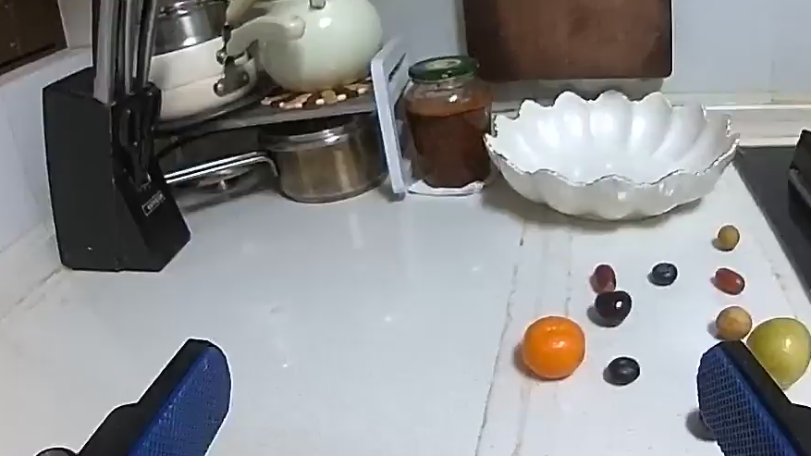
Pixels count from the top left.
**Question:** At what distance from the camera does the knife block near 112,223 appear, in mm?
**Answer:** approximately 545 millimetres

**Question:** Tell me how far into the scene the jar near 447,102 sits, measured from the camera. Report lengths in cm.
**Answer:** approximately 63.7 centimetres

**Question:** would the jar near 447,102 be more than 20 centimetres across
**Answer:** no

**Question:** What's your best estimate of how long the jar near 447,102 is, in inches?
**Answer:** approximately 6.1 inches

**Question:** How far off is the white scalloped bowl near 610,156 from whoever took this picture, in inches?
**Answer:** approximately 27.5 inches

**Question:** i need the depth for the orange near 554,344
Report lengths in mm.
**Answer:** approximately 368 millimetres

